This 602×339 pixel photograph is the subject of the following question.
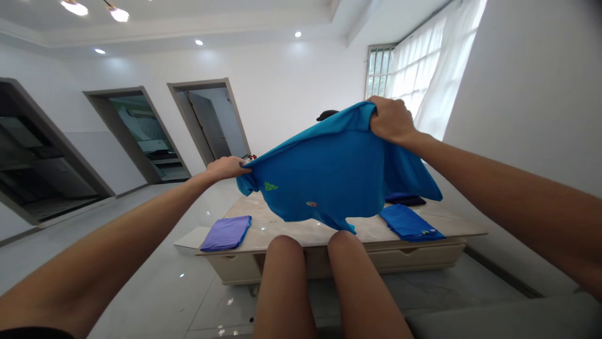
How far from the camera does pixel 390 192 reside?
425mm

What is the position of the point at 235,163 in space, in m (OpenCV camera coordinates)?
(-0.176, -0.026, 0.406)

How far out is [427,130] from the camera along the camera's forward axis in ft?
5.947

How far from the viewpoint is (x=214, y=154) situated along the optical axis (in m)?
3.251

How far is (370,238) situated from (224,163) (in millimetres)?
745

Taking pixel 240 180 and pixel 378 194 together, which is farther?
pixel 240 180

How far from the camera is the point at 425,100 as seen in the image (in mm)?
1727

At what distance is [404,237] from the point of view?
2.130 ft

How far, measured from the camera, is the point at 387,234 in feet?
2.245

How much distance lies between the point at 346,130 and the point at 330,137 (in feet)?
0.129

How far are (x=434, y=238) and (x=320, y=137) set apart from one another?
2.582 ft

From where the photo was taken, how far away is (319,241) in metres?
0.669

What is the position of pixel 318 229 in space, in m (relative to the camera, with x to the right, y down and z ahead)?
(0.100, 0.397, 0.742)

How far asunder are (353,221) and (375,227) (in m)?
0.106

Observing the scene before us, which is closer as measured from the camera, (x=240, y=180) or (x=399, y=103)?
(x=399, y=103)

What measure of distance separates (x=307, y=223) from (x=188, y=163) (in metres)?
3.417

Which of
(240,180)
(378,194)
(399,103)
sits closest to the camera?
(399,103)

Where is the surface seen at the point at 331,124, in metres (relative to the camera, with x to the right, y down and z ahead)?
(0.073, -0.135, 0.329)

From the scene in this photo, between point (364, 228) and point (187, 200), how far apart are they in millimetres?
766

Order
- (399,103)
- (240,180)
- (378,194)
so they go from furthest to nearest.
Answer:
(240,180), (378,194), (399,103)

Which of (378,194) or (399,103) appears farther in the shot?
(378,194)

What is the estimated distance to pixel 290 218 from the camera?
636 mm

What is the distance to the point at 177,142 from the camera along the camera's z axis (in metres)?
2.747
